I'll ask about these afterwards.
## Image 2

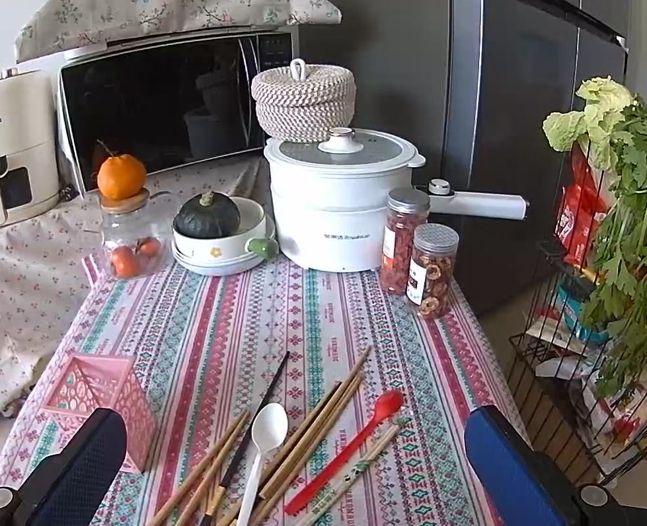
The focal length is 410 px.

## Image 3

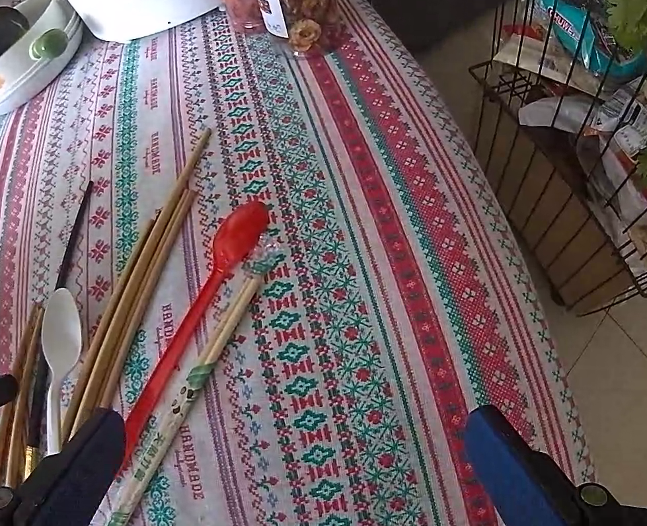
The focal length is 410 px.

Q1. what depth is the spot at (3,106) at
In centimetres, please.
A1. Approximately 31.0 cm.

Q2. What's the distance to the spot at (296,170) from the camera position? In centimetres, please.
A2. Approximately 24.8 cm.

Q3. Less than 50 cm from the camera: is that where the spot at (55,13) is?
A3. Yes.

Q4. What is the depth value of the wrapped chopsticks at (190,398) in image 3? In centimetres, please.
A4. Approximately 19.4 cm.

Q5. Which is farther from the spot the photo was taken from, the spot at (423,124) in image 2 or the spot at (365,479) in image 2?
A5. The spot at (423,124) in image 2.

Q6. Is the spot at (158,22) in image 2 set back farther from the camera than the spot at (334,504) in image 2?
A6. Yes.

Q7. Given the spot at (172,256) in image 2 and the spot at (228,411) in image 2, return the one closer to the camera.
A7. The spot at (228,411) in image 2.

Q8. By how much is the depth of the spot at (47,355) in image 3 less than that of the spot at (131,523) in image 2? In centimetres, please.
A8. 7.4 cm.

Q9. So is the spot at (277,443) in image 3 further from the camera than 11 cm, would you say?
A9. Yes.

